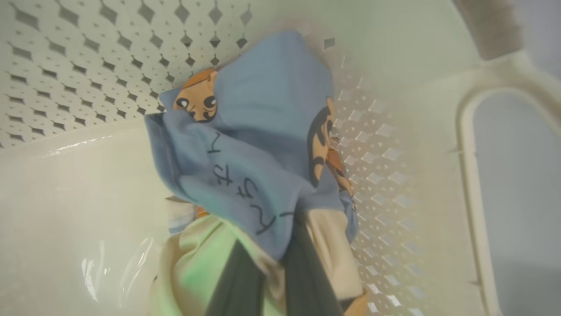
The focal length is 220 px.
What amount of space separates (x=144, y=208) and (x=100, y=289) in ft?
0.196

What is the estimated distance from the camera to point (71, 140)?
5.21 inches

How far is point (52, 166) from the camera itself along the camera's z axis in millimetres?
131

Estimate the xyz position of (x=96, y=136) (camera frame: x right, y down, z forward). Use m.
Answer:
(-0.122, -0.010, 0.141)

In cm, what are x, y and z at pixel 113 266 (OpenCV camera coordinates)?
(-11.5, 8.0, 14.6)

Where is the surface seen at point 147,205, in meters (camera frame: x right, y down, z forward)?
(-0.097, 0.040, 0.157)

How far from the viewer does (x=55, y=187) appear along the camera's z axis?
13.5 cm

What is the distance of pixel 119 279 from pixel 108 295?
12mm

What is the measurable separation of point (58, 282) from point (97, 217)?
0.155ft

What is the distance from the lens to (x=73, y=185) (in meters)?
0.139

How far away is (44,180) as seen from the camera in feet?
0.432

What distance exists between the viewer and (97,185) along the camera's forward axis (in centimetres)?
14.5

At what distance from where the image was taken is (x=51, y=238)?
0.133 m

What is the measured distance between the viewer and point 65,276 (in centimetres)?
13.4

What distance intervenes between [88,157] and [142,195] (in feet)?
0.140

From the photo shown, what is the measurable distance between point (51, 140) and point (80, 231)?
63 millimetres

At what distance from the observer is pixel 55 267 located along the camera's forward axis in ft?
0.433
